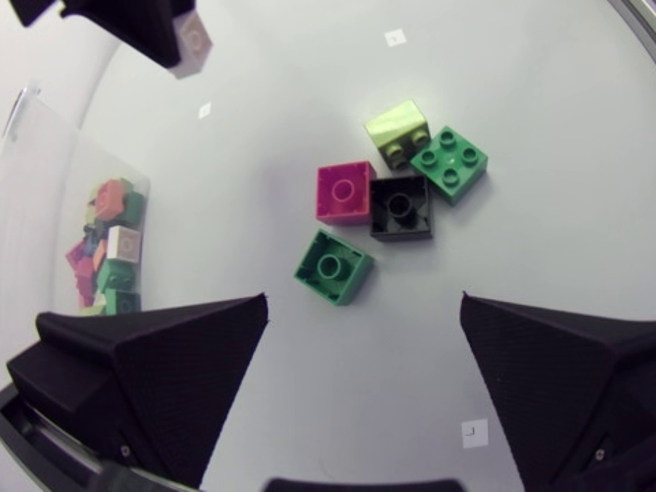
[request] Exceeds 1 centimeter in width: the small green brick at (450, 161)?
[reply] Yes.
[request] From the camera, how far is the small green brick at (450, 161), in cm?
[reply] That's 16.2 centimeters.
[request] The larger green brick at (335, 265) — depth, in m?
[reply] I'd estimate 0.178 meters.
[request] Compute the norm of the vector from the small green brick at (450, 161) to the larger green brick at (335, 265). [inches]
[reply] About 3.4 inches.
